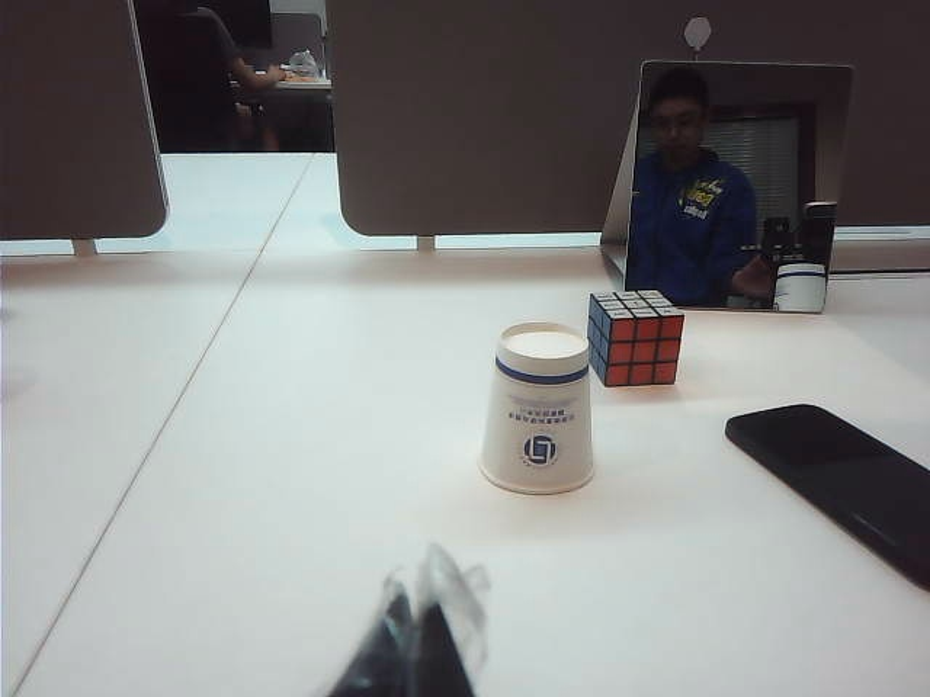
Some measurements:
Lateral shift needed to align the end effector with the cup at (538,431)?
1: left 4cm
2: right 4cm

2: right 4cm

remaining gripper advance to the colour cube?
1: 124cm
2: 68cm
3: 37cm

3: 37cm

Is the phone at (874,490) positioned to the left or right of the gripper in this frame?
1: right
2: left

1: right

Compared with the jaws, is the colour cube on the left or the right?
1: right
2: left

1: right

